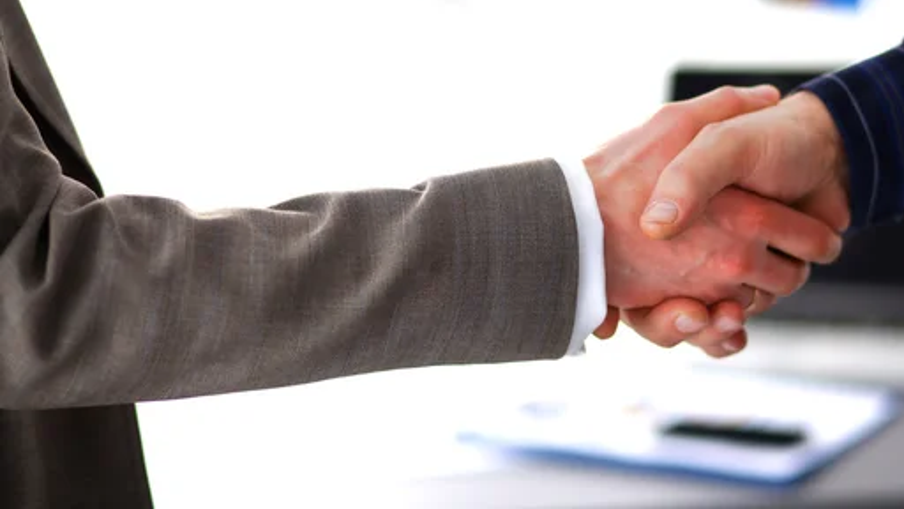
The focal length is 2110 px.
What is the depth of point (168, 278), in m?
1.09
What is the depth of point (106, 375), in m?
1.07
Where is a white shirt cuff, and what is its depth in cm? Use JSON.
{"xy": [587, 255], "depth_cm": 118.7}
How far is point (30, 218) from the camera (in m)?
1.08
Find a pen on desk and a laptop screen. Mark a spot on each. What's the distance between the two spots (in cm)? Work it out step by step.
Pen on desk: pixel (735, 432), depth ≈ 144.9 cm
Laptop screen: pixel (881, 244), depth ≈ 179.8 cm
Gap across the image ≈ 19.5 cm
Depth gap = 179.8 - 144.9 = 34.9 cm
Total distance = √(gap across the image² + depth gap²) = √(19.5² + 34.9²) = 40.0 cm
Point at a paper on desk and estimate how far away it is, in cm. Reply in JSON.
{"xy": [691, 396], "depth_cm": 155.9}
